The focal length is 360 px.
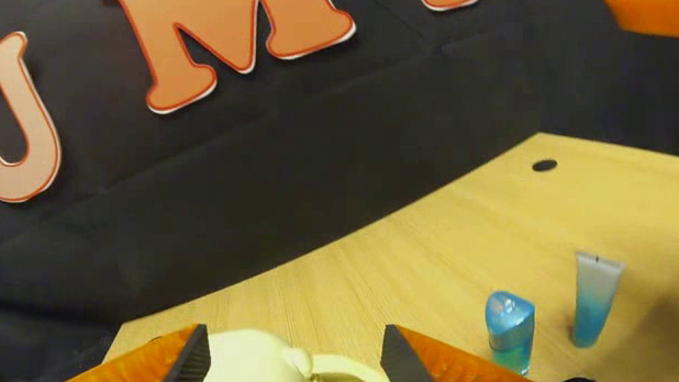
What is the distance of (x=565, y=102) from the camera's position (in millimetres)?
782

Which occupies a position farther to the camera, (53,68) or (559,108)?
(559,108)

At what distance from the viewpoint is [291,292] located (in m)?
0.562

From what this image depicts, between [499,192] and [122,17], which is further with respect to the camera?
[499,192]

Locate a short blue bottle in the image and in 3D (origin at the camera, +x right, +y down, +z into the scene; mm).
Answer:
(510, 329), at (133, 119, 227)

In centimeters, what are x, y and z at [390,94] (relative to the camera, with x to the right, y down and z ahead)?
(10.2, -20.8, 65.1)

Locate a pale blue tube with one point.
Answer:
(594, 299)

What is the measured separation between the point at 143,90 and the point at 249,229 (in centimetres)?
36.1

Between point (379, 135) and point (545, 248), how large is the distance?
1.272 ft

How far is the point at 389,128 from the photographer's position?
2.210ft

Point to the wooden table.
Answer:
(646, 216)

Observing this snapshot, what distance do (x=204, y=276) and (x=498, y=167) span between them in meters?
0.683

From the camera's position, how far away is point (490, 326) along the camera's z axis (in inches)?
9.49

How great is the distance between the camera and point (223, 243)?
2.167 feet

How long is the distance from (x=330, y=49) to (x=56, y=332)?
3.240 ft

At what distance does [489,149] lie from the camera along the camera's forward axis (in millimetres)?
756

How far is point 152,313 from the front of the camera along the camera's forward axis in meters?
0.672

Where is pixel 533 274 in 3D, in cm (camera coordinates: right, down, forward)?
(24.9, 12.1, 38.9)

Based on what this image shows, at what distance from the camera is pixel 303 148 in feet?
2.098

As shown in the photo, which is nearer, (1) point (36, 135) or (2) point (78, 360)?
(1) point (36, 135)
